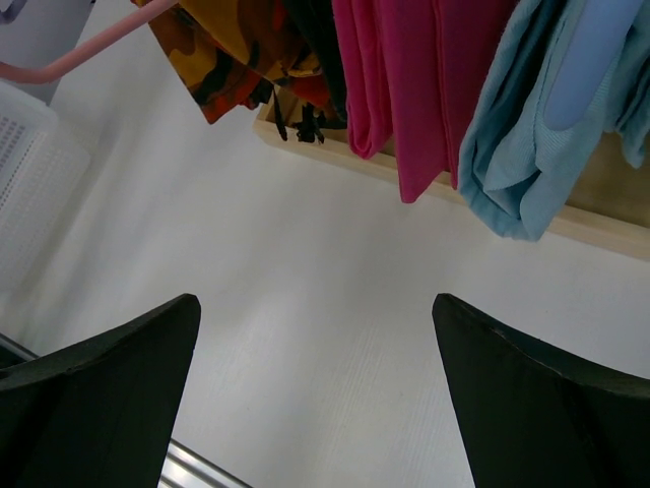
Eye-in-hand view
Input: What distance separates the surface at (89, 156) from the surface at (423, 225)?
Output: Estimated: 574 millimetres.
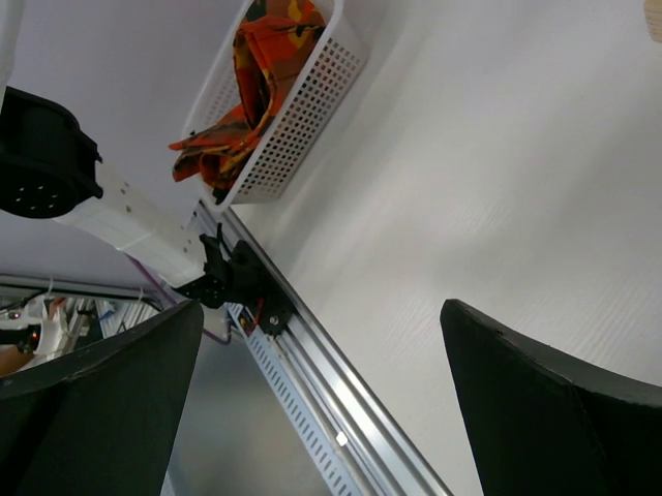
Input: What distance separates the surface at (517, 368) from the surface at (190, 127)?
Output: Estimated: 761 millimetres.
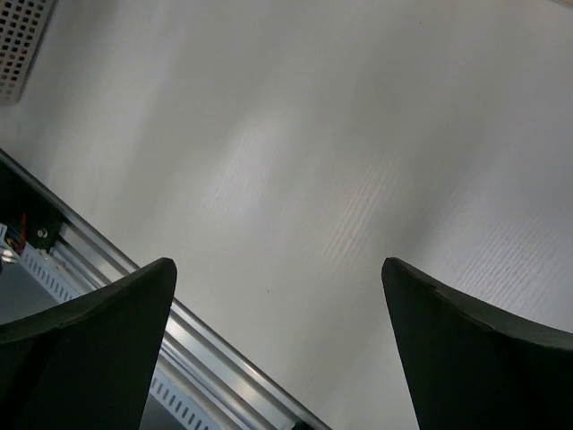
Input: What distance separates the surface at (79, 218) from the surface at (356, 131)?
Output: Estimated: 396 millimetres.
